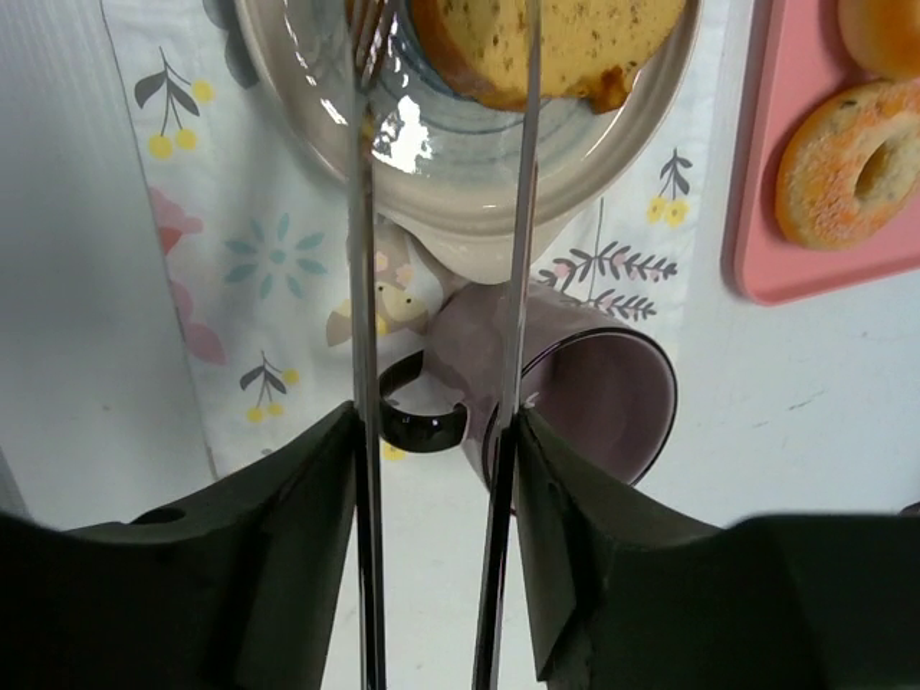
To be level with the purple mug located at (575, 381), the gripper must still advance 8.4 centimetres.
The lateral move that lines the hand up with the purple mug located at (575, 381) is 6.3 centimetres to the right.
